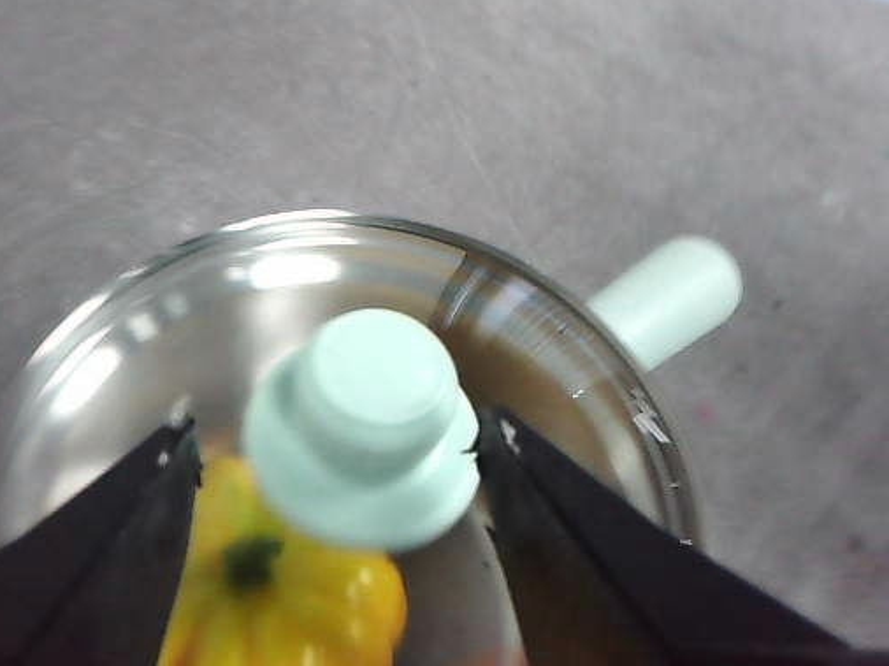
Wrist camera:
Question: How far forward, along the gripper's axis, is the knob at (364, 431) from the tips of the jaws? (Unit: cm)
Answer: Approx. 1.8 centimetres.

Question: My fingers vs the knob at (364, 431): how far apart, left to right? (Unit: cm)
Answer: Right by 0.3 centimetres.

